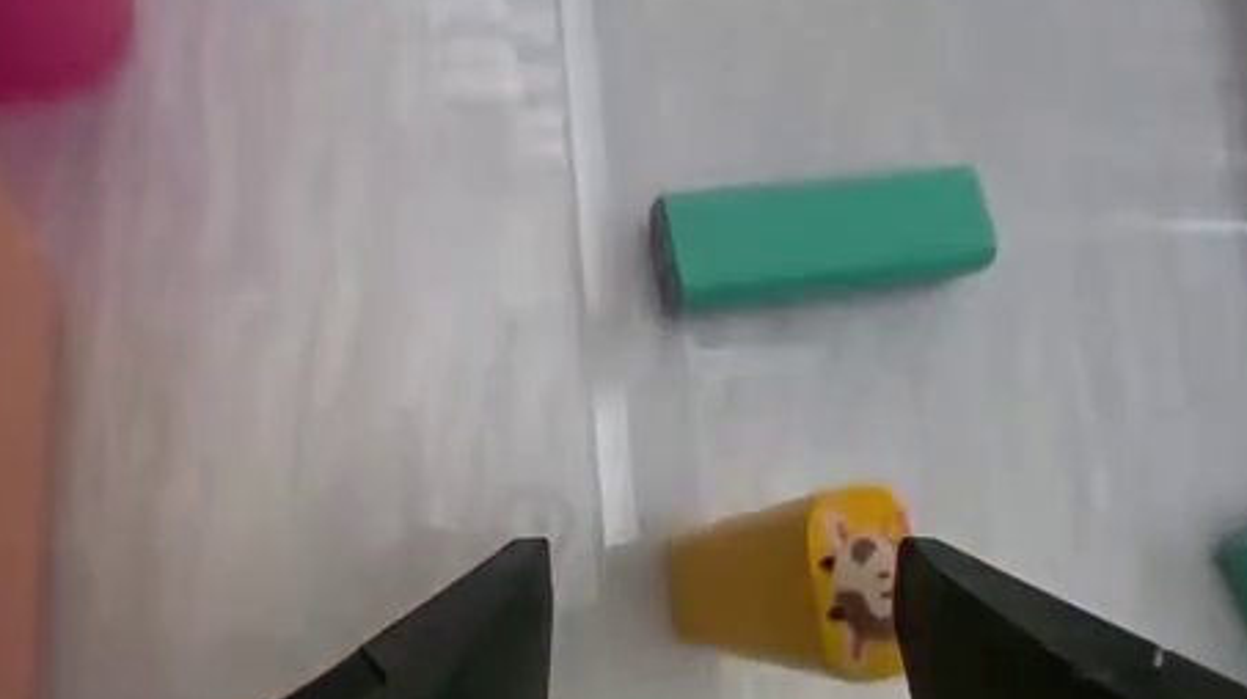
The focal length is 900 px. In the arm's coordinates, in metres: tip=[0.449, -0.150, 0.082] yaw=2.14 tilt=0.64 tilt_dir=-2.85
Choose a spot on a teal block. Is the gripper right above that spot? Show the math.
Teal block: at (824, 232)
Going straight down, the gripper lands at: (597, 621)
Offset right in the picture ≈ 0.045 m
Offset up in the picture ≈ 0.084 m
Picture right, in the arm's axes = (cos(yaw), sin(yaw)) = (cos(2.14), sin(2.14)) = (-0.539, 0.842)
Picture up, in the arm's axes = (-sin(yaw), cos(yaw)) = (-0.842, -0.539)
Move = offset right × picture right + offset up × picture up = 0.045 × (-0.539, 0.842) + 0.084 × (-0.842, -0.539) = (-0.095, -0.007) m
Target = tip + move = (0.449, -0.150) + (-0.095, -0.007) = (0.354, -0.157) m
Distance to move = √((-0.095)² + (-0.007)²) = 0.095 m
Lined up (within 0.02 m)? 0.095 ≥ 0.02, so no
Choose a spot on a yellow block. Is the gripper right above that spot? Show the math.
Yellow block: at (794, 579)
Going straight down, the gripper lands at: (597, 621)
Offset right in the picture ≈ 0.017 m
Offset up in the picture ≈ 0.003 m
Picture right, in the arm's axes = (cos(yaw), sin(yaw)) = (cos(2.14), sin(2.14)) = (-0.539, 0.842)
Picture up, in the arm's axes = (-sin(yaw), cos(yaw)) = (-0.842, -0.539)
Move = offset right × picture right + offset up × picture up = 0.017 × (-0.539, 0.842) + 0.003 × (-0.842, -0.539) = (-0.012, 0.013) m
Target = tip + move = (0.449, -0.150) + (-0.012, 0.013) = (0.437, -0.137) m
Distance to move = √((-0.012)² + 0.013²) = 0.018 m
Lined up (within 0.02 m)? 0.018 < 0.02, so yes
